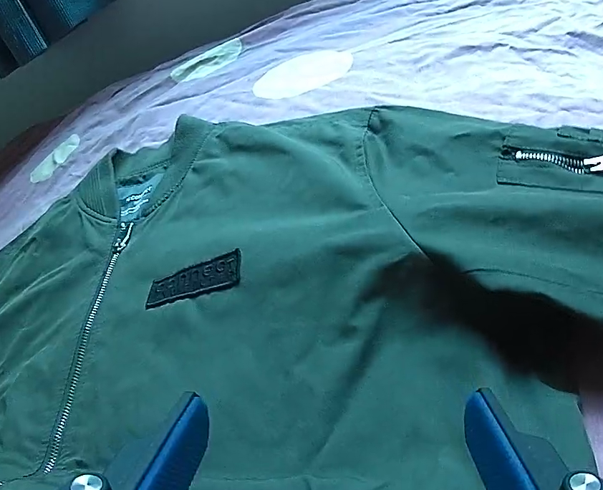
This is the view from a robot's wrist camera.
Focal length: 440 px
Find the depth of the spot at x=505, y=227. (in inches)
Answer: 6.8 inches
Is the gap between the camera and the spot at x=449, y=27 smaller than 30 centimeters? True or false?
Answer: false
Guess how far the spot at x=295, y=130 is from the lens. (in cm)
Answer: 32.7 centimeters
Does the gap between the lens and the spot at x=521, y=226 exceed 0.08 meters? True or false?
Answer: true
